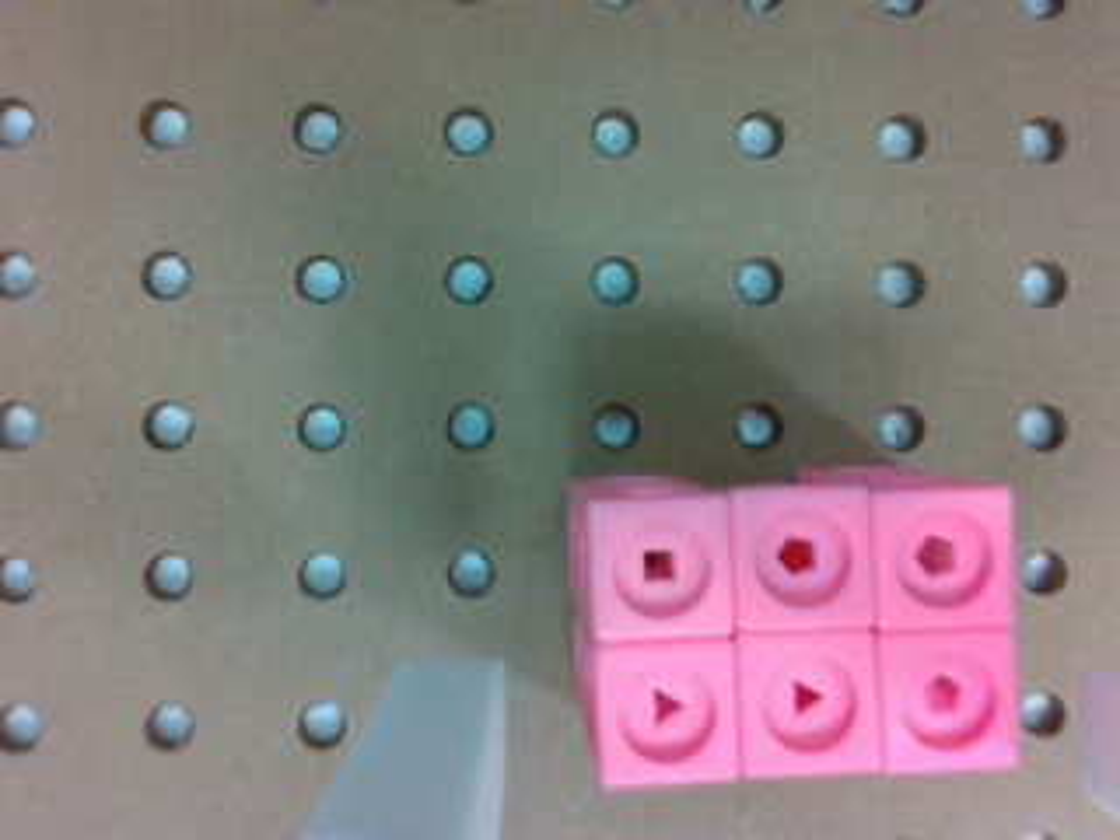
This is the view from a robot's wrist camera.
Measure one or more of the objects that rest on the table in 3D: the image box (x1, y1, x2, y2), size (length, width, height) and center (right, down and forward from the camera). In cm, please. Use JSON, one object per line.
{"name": "pink plastic cube block", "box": [570, 476, 732, 640], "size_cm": [2.1, 2.0, 4.0], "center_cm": [1.2, 1.9, 16.7]}

